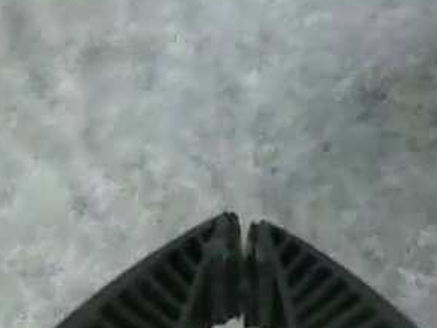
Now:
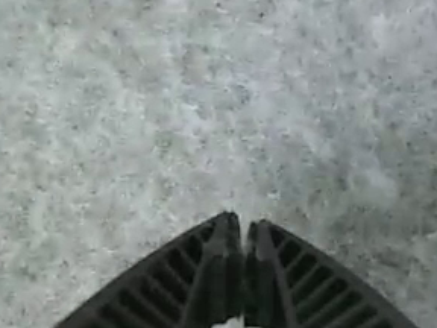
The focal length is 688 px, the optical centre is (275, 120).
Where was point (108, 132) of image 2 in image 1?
[29, 202]
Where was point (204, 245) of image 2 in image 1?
on the gripper
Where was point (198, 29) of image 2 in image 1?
[94, 103]
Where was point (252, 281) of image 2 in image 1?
on the gripper
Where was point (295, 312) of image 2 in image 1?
on the gripper
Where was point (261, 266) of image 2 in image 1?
on the gripper
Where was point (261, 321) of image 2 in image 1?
on the gripper
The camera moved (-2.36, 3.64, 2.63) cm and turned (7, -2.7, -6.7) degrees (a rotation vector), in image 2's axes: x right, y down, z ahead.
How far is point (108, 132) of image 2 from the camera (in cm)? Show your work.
Match in image 1: (29, 202)
Lens distortion: small
Corrected for the turn = (29, 202) rotated by (-7, 2.7, 6.7) degrees = (48, 259)
Disparity in y = 259 - 132 = 127 px
Pixels from centre = 259 - 120 = 139 px
Depth = (focal length × move down - pixels from centre × move ahead) / disparity = (688 × 3.64 - 139 × 2.63) / 127 = (2504.32 - 365.57) / 127 = 2138.75 / 127 = 16.8 cm
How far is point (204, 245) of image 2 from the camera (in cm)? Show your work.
Match in image 1: it moves with the camera, so can't triangulate
Estimated depth ≈ 12.0 cm
